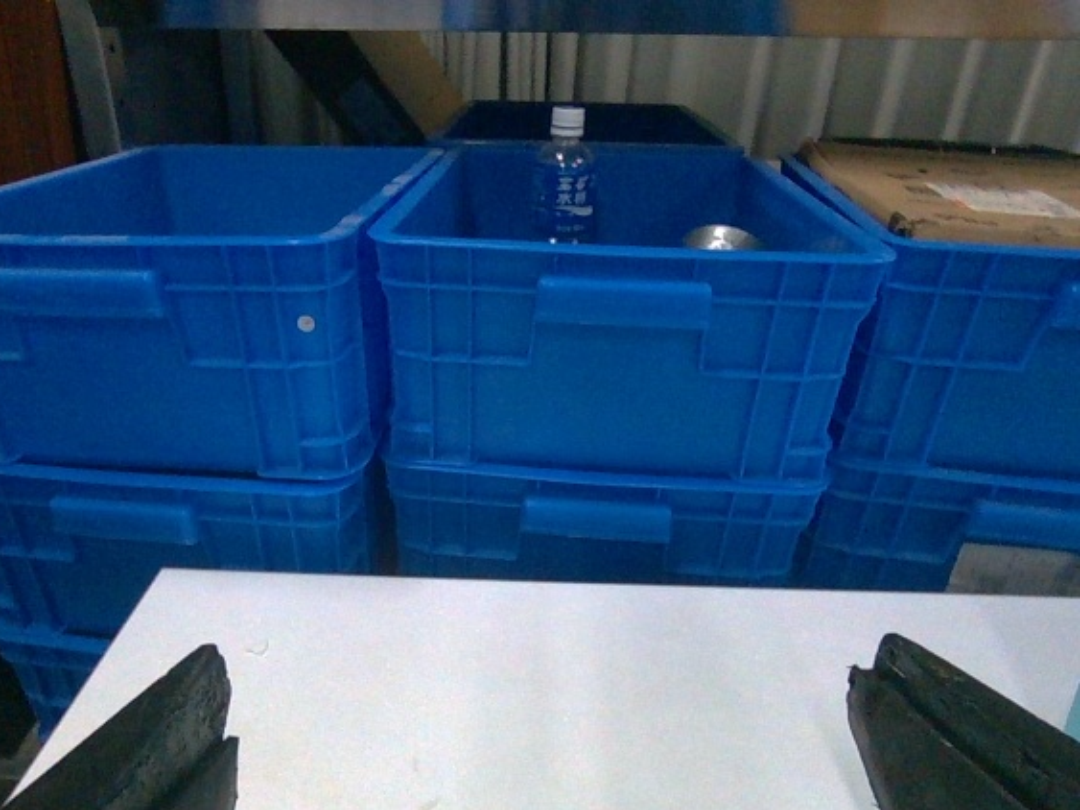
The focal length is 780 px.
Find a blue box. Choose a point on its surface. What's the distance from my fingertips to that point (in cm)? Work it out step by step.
Where the fingertips would meet: pixel (550, 655), depth ~ 10.0 cm
Blue box: pixel (626, 354), depth ~ 49.3 cm
Ahead = object depth - fingertip depth = 49.3 - 10.0 = 39.3 cm
Right of the fingertips ~ 8.2 cm
Down from the fingertips ~ -10.3 cm
Straight-line distance = sqrt(ahead**2 + right**2 + down**2) = sqrt(39.3**2 + 8.2**2 + (-10.3)**2) = 41.4 cm
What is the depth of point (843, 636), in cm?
47.6
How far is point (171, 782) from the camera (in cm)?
8.3
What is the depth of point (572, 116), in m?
0.728
